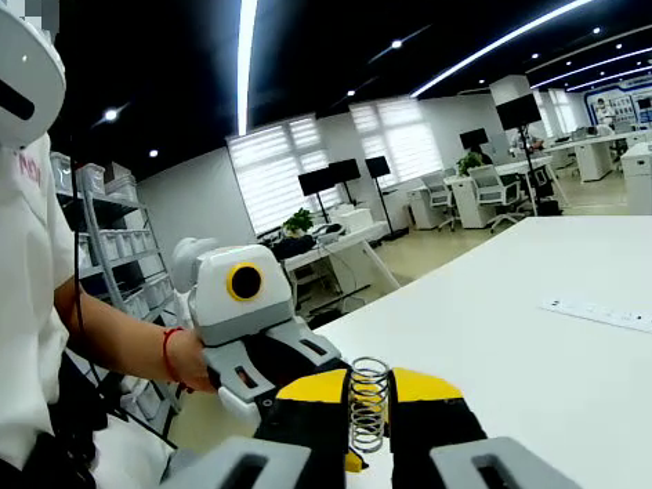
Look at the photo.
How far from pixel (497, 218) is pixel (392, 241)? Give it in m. 2.01 m
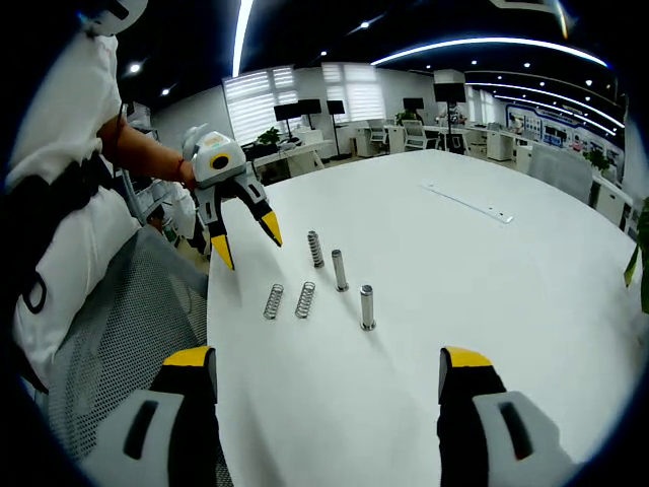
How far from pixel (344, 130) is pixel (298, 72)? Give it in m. 1.86 m
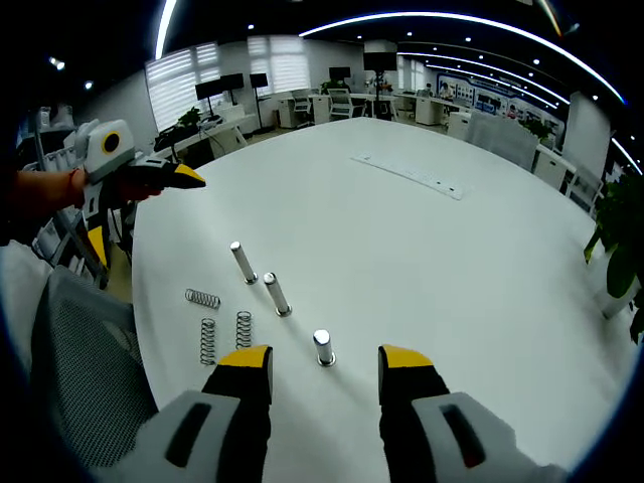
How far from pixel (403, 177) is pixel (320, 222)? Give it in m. 0.24 m
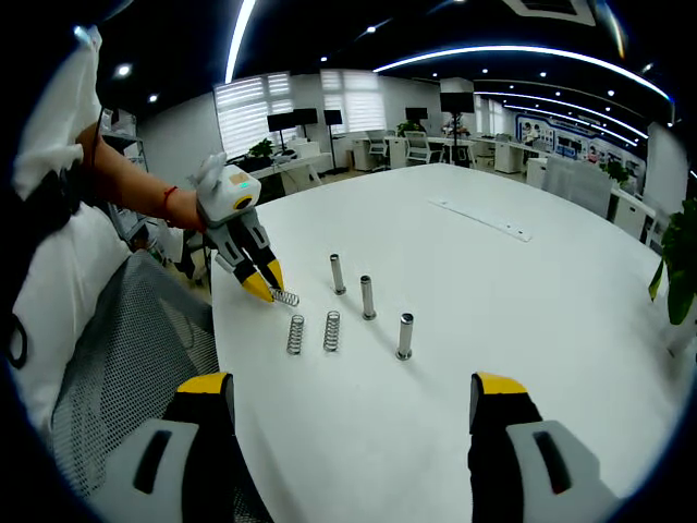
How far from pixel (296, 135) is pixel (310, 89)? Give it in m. 1.14 m
